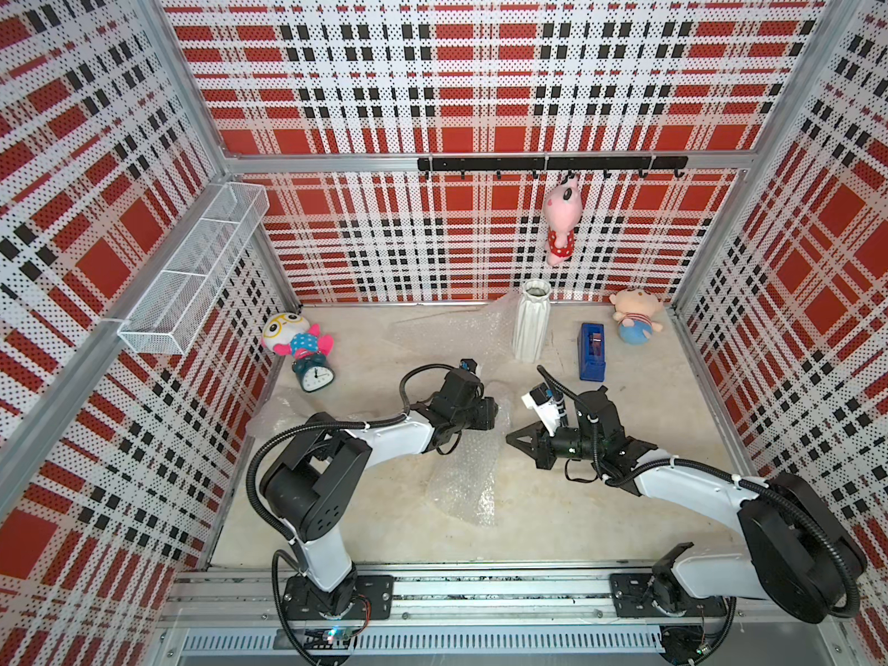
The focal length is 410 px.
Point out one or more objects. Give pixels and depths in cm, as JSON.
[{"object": "teal alarm clock", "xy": [314, 372], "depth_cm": 101.6}, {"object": "pink hanging plush toy", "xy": [561, 223], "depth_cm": 93.9}, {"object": "blue tape dispenser", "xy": [593, 366], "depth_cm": 102.2}, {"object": "white wire mesh shelf", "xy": [180, 297], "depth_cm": 72.9}, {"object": "plush doll blue pants", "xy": [636, 311], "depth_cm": 114.5}, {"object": "tall white ribbed vase", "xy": [531, 322], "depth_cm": 97.8}]
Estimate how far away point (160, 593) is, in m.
0.735
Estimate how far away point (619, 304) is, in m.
1.157
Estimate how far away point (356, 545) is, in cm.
81.5
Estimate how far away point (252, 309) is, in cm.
106.0
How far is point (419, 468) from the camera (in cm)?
91.9
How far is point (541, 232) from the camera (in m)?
1.104
